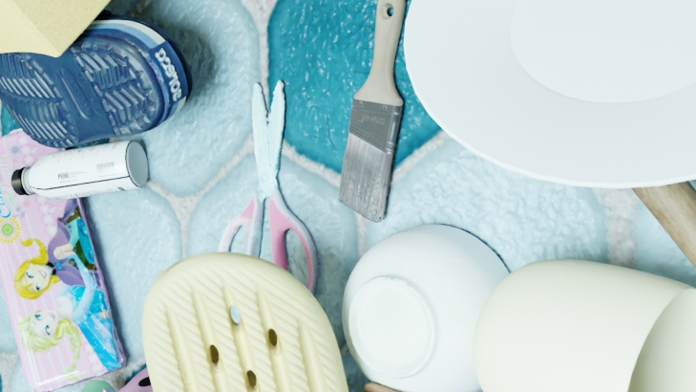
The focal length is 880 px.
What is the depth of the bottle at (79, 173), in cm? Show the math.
Edge pixels: (10, 182), (147, 162)
Physical span ≈ 11.6 cm
Span in the image = √((147 − 10)² + (182 − 162)²) = 138 px
Distance = focal length × physical span / span in the image = 880 × 11.6 / 138 = 74.0 cm
